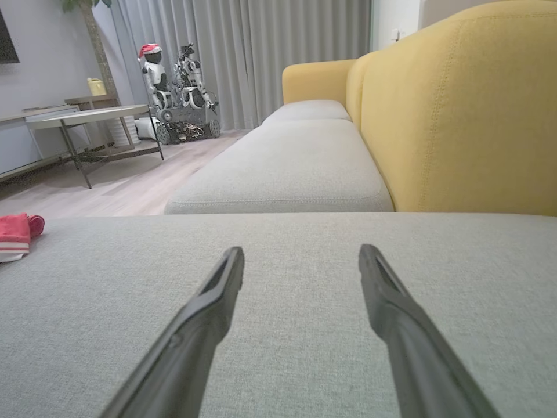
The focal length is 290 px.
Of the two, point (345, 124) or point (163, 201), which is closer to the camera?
point (345, 124)

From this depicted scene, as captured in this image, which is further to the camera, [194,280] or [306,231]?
[306,231]

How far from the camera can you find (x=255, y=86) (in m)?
3.682

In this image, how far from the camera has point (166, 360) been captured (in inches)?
2.46

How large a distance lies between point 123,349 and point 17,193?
8.456 ft

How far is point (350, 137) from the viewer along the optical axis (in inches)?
43.27

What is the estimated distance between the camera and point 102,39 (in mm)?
3340

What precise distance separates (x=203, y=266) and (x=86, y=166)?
2.840m

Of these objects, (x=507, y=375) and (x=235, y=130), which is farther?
(x=235, y=130)

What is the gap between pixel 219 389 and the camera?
20.1cm

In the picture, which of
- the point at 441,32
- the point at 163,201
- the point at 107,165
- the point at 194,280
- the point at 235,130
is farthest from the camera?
the point at 235,130

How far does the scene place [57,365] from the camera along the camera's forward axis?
23.8 cm

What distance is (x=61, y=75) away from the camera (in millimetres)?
2891

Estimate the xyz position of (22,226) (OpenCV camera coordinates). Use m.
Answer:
(-0.382, 0.026, 0.438)

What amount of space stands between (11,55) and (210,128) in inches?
67.73

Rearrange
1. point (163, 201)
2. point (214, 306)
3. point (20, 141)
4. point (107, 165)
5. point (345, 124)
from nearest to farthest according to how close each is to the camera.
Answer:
point (214, 306)
point (345, 124)
point (163, 201)
point (20, 141)
point (107, 165)

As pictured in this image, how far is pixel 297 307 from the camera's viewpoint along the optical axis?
0.263 metres

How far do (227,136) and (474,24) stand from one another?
10.557 feet

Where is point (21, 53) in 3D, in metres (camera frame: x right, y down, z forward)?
(-2.145, -1.298, 2.508)

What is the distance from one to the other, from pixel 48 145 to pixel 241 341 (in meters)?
2.833

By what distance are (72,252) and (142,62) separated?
3.762 meters

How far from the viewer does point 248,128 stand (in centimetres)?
388.3

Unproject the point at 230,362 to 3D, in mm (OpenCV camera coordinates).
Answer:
(-38, 122, 220)
